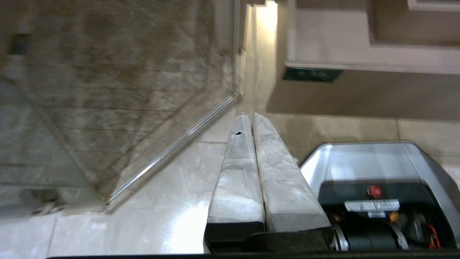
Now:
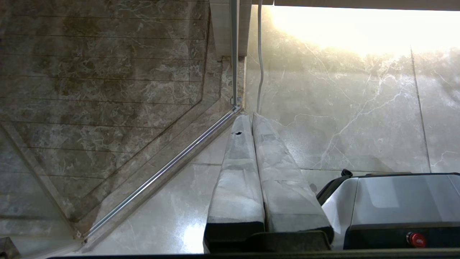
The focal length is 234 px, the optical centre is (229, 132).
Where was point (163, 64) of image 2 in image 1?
[172, 57]
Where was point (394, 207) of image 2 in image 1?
[359, 167]
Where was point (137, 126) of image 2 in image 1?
[150, 110]
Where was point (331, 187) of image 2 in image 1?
[311, 152]
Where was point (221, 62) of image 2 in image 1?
[223, 55]
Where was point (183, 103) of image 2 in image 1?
[190, 91]
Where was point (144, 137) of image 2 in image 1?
[157, 119]
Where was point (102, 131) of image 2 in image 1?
[120, 114]
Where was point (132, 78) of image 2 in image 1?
[145, 68]
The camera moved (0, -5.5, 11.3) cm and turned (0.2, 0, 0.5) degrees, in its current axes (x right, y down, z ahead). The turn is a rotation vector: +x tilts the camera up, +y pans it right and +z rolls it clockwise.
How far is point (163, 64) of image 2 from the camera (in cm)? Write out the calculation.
Same point in image 1: (172, 57)
Lens distortion: small
With the camera's turn undone = (172, 57) rotated by (-0.2, 0, -0.5) degrees = (171, 58)
Disparity in x = 171 - 163 = 8 px, too small to triangulate
Depth by eye ≈ 75.5 cm
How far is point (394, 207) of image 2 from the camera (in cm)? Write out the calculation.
Same point in image 1: (359, 167)
Lens distortion: small
With the camera's turn undone = (359, 167) rotated by (-0.2, 0, -0.5) degrees = (359, 167)
Disparity in y = 167 - 207 = -40 px
Pixels from centre = 167 - 132 = 35 px
Depth = (focal length · move down - pixels from centre · move ahead) / disparity = (234 · (-5.5) - 35 · 11.3) / (-40) = (-1287 - 395.5) / (-40) = -1682.5 / (-40) = 42.1 cm
